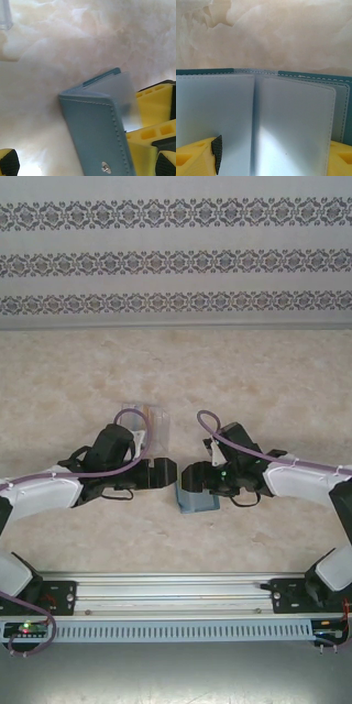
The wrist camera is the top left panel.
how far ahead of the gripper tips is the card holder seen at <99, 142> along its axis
2.7 cm
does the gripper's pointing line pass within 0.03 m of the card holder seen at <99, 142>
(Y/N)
Y
